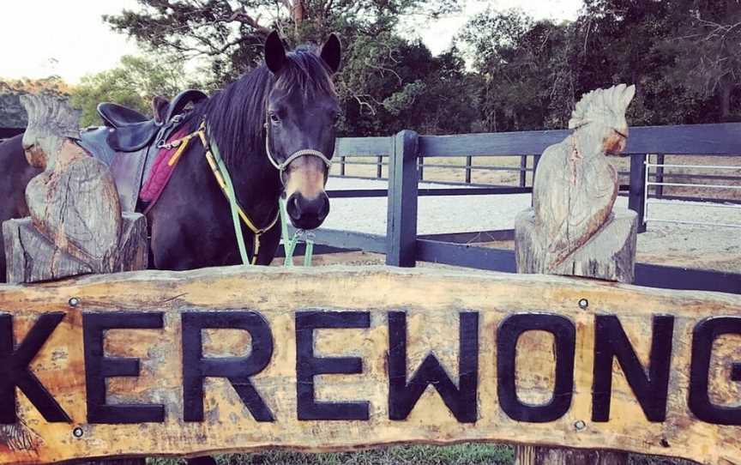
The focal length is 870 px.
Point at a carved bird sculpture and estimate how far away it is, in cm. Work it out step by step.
Location: (581, 173)
Opposite edges: (550, 266), (615, 86)
Span in pixels = √((615 - 550)² + (266 - 86)²) = 191 px
Real span ≈ 43.0 cm
Depth = focal length × real span / span in pixels = 870 × 43.0 / 191 = 195.9 cm
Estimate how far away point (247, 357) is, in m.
1.93
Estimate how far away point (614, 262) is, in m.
1.95
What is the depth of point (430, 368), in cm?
193.9
